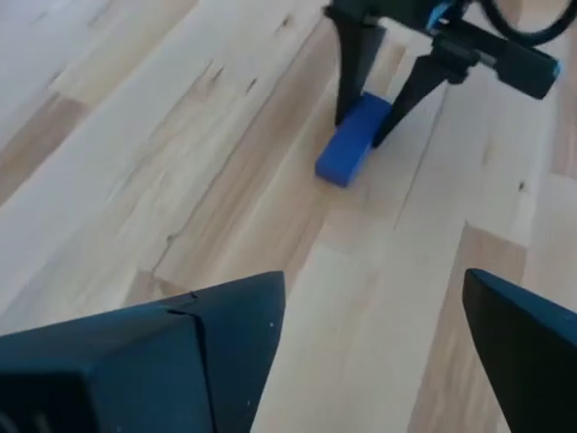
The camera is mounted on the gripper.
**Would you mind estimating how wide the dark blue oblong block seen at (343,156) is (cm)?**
Around 2.6 centimetres, I'd say.

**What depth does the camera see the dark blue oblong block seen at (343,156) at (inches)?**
10.2 inches, roughly.

